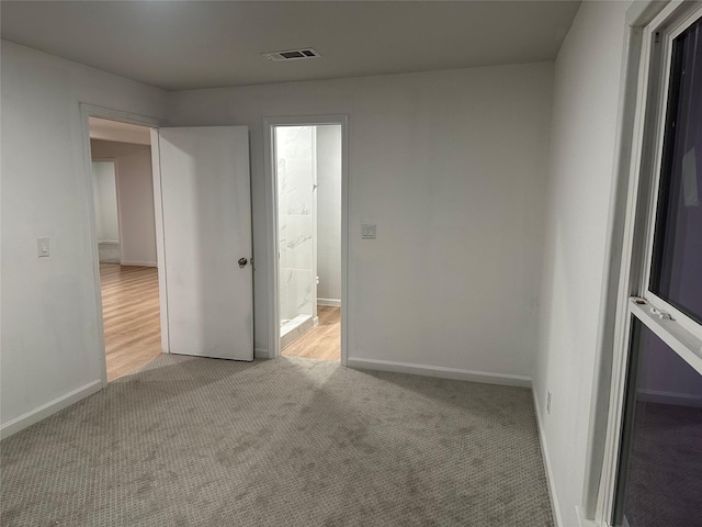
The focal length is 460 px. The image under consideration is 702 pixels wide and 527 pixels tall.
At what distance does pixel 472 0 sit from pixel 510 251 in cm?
181

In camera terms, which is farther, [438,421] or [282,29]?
[438,421]

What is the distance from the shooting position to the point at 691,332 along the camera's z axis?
1.01 meters

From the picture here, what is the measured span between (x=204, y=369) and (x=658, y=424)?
3380mm

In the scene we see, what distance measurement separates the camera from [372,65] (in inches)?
124

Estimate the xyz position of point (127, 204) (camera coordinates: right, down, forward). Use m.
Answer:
(-4.31, -1.13, 8.93)

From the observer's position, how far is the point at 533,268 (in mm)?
3352

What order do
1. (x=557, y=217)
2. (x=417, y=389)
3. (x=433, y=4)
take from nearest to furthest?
(x=433, y=4), (x=557, y=217), (x=417, y=389)

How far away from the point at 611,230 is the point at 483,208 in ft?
6.65

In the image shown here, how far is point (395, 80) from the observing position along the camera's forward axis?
11.3 ft

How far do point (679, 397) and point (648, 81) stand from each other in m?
0.82

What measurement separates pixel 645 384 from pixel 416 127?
256 cm

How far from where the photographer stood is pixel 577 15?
2.22m

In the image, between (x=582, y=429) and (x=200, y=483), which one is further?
(x=200, y=483)

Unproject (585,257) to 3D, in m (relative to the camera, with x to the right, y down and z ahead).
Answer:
(0.90, -0.02, 1.78)

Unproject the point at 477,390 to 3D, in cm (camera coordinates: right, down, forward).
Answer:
(95, 95, 346)

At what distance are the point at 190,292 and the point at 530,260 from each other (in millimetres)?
2834

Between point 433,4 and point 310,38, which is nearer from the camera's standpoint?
point 433,4

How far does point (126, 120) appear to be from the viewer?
358cm

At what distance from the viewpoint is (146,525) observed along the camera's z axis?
205 centimetres

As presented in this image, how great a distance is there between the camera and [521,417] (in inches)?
120

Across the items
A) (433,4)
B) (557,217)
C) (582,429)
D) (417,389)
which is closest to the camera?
(582,429)

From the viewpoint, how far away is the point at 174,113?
160 inches
